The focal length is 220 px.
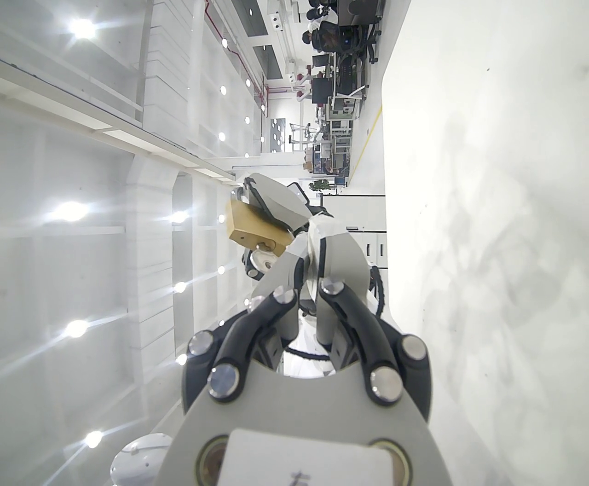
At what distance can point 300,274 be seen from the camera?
104mm

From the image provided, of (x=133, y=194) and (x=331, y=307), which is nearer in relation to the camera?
(x=331, y=307)

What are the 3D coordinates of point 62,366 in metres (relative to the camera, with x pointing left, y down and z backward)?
(2.655, 1.602, -2.255)

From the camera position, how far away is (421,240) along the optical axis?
0.361 m

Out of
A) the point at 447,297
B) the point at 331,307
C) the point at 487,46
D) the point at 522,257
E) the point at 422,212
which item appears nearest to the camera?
the point at 331,307

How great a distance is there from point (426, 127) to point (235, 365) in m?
0.394

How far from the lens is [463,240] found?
24.7 cm

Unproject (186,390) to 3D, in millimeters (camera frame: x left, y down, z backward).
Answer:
(31, 47, -61)

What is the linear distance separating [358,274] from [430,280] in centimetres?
30.1

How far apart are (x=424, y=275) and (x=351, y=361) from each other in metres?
0.337

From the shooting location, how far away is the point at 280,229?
148 mm

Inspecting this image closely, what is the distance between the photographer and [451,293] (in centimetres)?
27.2

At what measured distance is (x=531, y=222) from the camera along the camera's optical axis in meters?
0.156

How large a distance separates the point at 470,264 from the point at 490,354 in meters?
0.091

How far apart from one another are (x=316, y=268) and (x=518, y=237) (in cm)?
18.3

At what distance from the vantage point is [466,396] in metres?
0.232

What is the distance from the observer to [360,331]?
0.070 metres

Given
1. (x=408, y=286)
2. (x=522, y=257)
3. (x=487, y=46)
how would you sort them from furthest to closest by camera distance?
1. (x=408, y=286)
2. (x=487, y=46)
3. (x=522, y=257)

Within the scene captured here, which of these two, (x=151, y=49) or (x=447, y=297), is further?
(x=151, y=49)

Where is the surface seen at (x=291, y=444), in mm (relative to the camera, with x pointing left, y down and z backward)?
(0, 48, -46)

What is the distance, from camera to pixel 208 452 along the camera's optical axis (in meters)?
0.046

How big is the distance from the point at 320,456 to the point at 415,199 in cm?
40.9

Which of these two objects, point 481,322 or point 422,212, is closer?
point 481,322
